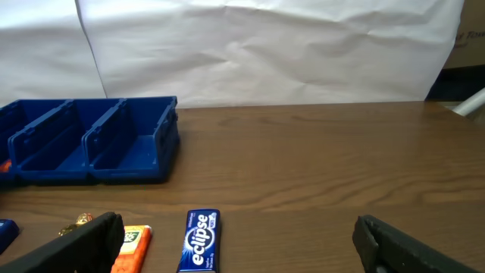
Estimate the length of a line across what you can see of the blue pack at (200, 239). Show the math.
Real size ≈ 3.7 cm
Endpoints: (184, 239), (219, 241)
Apparent size = √((219 - 184)² + (241 - 239)²) = 35 px
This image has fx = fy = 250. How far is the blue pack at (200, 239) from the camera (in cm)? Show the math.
Depth = focal length × real size / apparent size = 250 × 3.7 / 35 = 26.4 cm
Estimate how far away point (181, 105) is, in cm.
61.8
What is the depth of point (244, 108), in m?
0.622
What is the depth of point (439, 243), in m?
0.280
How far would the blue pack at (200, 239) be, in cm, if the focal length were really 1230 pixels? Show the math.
Depth = focal length × real size / apparent size = 1230 × 3.7 / 35 = 130.0 cm
